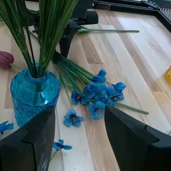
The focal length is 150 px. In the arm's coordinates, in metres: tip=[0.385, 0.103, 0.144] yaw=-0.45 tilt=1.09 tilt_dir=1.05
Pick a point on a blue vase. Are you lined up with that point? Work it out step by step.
Blue vase: at (33, 95)
Where the gripper would land if lowered straight down: (58, 167)
Error right in the image ≈ -0.042 m
Error up in the image ≈ 0.057 m
Image right, in the arm's axes = (cos(yaw), sin(yaw)) = (cos(-0.45), sin(-0.45)) = (0.900, -0.435)
Image up, in the arm's axes = (-sin(yaw), cos(yaw)) = (0.435, 0.900)
Move = error right * image right + error up * image up = -0.042 * (0.900, -0.435) + 0.057 * (0.435, 0.900) = (-0.013, 0.070) m
New position = tip + move = (0.385, 0.103) + (-0.013, 0.070) = (0.372, 0.173) m
Distance to move = sqrt((-0.013)^2 + 0.070^2) = 0.071 m
Lined up (within 0.02 m)? 0.071 >= 0.02, so no
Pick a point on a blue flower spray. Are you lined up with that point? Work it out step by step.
Blue flower spray: at (99, 95)
Where the gripper would land if lowered straight down: (58, 167)
Error right in the image ≈ 0.070 m
Error up in the image ≈ 0.118 m
Image right, in the arm's axes = (cos(yaw), sin(yaw)) = (cos(-0.45), sin(-0.45)) = (0.900, -0.435)
Image up, in the arm's axes = (-sin(yaw), cos(yaw)) = (0.435, 0.900)
Move = error right * image right + error up * image up = 0.070 * (0.900, -0.435) + 0.118 * (0.435, 0.900) = (0.114, 0.076) m
New position = tip + move = (0.385, 0.103) + (0.114, 0.076) = (0.499, 0.179) m
Distance to move = sqrt(0.114^2 + 0.076^2) = 0.137 m
Lined up (within 0.02 m)? 0.137 >= 0.02, so no
